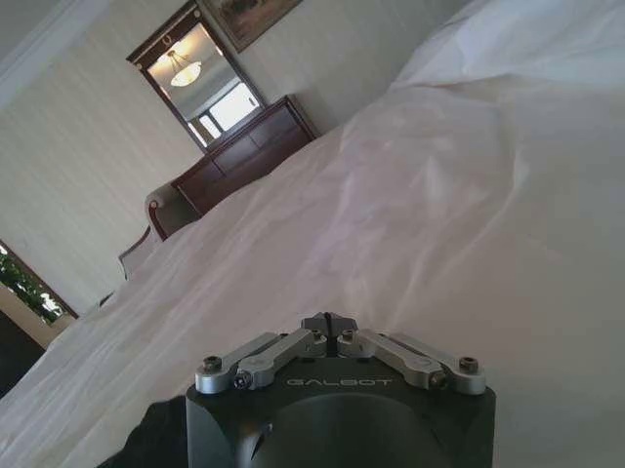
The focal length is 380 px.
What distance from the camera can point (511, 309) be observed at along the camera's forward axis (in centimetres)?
16.7

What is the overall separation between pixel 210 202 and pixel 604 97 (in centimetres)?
296.2

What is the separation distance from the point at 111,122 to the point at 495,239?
148.63 inches

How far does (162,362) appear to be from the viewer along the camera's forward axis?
400mm

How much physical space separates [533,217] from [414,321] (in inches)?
3.33

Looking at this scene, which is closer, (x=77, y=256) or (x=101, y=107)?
(x=101, y=107)

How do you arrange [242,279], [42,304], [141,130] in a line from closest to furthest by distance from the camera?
[242,279] → [141,130] → [42,304]

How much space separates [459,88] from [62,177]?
3.855m

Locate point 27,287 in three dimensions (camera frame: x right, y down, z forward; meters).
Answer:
(-3.585, 0.640, 4.855)

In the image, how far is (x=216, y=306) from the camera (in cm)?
44.2

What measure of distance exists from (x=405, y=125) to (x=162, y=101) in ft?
10.396

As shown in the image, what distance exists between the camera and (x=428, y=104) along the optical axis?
625 millimetres

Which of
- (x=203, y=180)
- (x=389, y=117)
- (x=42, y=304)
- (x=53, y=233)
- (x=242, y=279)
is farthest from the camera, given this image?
(x=42, y=304)

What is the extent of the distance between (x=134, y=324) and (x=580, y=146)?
0.600 m

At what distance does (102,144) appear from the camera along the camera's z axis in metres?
3.425

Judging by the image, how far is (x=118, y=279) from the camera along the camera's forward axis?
3889 mm

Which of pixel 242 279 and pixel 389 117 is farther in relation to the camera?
pixel 389 117

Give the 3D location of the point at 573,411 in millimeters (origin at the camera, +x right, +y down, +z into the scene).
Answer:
(85, 56, 122)

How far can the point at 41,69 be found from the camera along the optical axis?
320.6 centimetres

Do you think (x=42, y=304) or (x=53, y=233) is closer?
(x=53, y=233)

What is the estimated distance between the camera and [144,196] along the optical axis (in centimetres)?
357.1

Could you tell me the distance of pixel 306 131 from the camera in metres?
2.836

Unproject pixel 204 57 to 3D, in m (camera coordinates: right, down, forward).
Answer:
(-0.844, -1.474, 3.105)
